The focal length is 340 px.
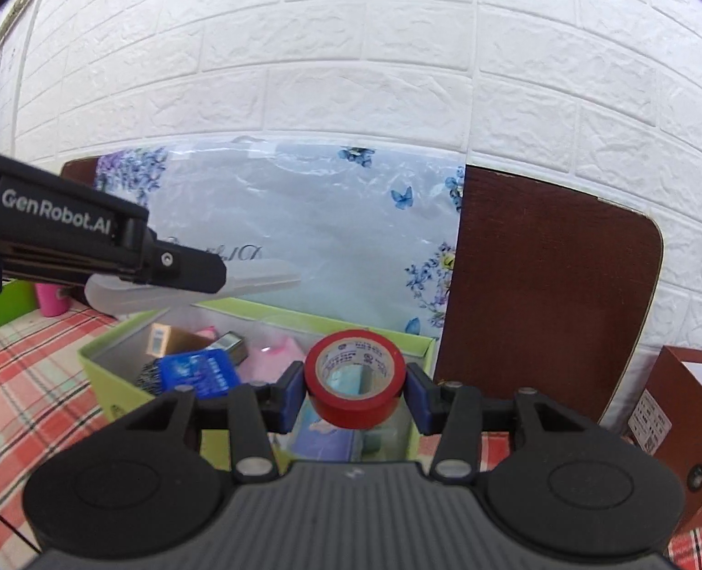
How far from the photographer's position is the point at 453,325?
302 millimetres

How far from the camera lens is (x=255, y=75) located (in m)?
0.30

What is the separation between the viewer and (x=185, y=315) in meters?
0.36

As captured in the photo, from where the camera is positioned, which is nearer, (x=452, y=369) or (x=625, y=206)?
(x=625, y=206)

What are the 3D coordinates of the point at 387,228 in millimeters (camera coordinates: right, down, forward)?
(32, -49, 290)

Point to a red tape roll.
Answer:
[355, 384]

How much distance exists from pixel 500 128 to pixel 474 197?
72 millimetres

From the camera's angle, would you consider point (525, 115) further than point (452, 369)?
No

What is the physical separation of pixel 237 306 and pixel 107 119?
37.2 centimetres

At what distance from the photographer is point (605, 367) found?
266mm

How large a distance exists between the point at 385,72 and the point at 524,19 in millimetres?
150

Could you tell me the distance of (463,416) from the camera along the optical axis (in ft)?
0.25

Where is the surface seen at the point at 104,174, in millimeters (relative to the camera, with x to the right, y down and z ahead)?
(-351, -158, 370)

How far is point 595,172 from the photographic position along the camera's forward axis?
0.790 ft

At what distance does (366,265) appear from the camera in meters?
0.31

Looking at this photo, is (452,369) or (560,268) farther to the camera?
(452,369)

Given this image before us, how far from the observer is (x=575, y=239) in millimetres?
247

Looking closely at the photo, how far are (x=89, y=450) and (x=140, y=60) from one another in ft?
1.66
